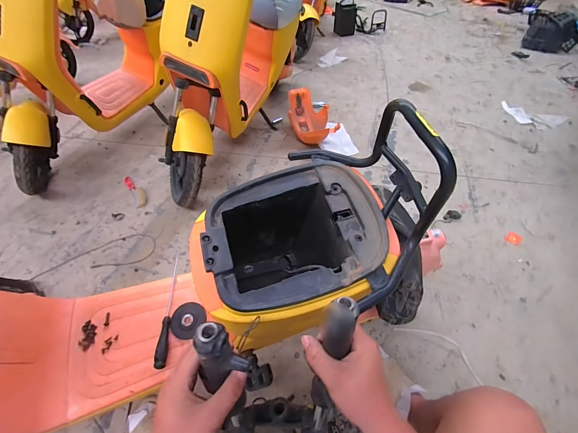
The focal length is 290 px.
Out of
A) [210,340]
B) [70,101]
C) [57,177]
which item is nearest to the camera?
[210,340]

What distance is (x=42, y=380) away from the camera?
635 millimetres

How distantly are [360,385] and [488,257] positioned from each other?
1.17m

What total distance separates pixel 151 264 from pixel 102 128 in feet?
2.65

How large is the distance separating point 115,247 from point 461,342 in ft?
4.51

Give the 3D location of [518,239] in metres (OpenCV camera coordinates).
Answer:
(1.048, 0.103, 1.266)

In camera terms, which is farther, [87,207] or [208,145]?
[87,207]

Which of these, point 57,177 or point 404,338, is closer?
point 404,338

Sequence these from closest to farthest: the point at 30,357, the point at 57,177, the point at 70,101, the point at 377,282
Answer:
the point at 377,282 < the point at 30,357 < the point at 70,101 < the point at 57,177

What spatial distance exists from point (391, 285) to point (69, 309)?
0.78 metres

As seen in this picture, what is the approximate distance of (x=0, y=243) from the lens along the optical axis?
48.40 inches

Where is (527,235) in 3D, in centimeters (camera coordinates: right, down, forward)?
(111.0, 8.6, 128.8)

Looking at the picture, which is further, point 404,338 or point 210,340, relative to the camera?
point 404,338

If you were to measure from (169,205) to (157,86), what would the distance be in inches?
35.28

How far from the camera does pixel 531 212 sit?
1.37 meters

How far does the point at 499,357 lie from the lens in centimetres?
95.1

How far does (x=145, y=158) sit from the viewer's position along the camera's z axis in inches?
64.67

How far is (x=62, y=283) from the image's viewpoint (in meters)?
1.11

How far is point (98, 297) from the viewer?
30.69 inches

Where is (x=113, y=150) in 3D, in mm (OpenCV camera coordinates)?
(-1035, -397, 1746)

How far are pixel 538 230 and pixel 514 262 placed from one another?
285 millimetres

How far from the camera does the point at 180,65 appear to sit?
1.08 m

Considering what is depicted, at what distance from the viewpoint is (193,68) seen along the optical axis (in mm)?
1053
